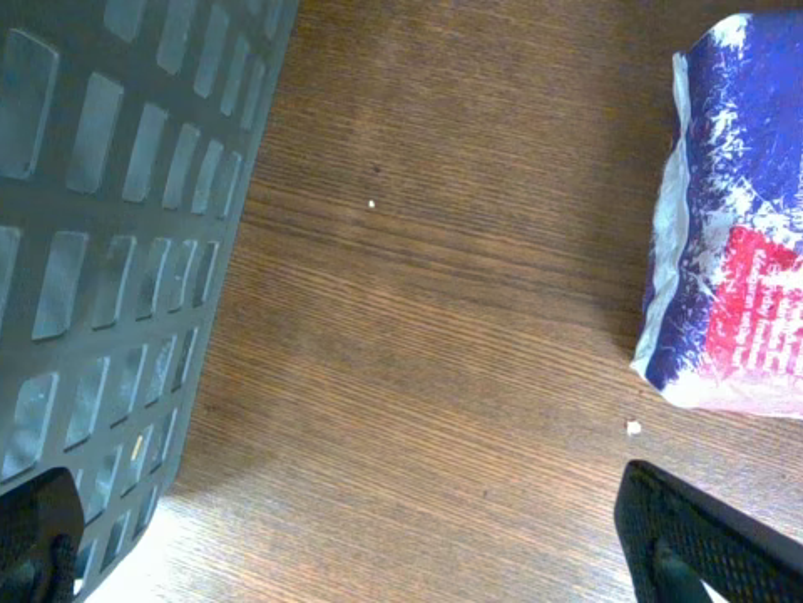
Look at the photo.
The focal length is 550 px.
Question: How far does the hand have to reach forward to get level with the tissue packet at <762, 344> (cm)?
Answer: Around 8.0cm to go.

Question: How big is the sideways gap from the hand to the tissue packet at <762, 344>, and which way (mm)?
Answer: Probably 133mm to the right.

